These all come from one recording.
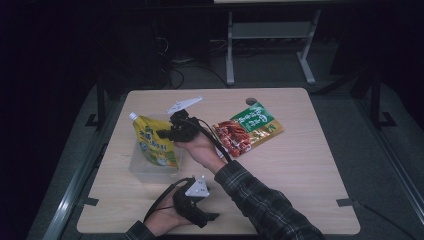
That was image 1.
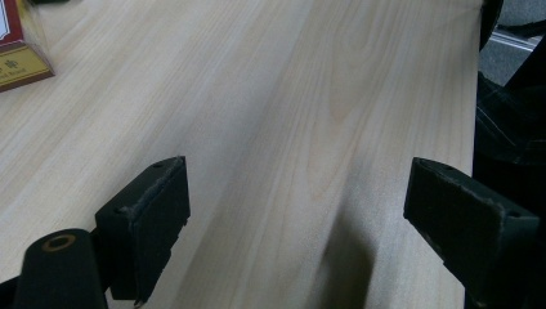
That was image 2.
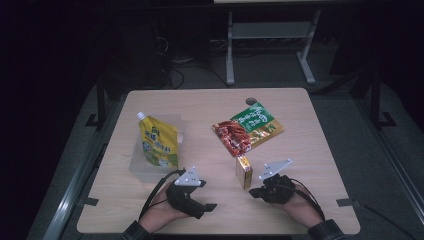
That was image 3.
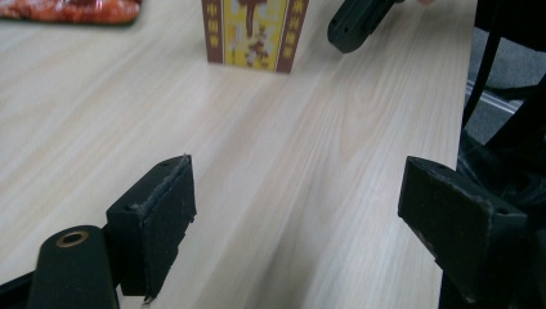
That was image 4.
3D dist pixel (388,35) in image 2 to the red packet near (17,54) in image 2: 194 mm
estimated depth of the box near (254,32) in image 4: 171 mm
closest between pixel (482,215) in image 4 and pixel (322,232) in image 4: pixel (482,215) in image 4
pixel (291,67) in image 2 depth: 154 mm
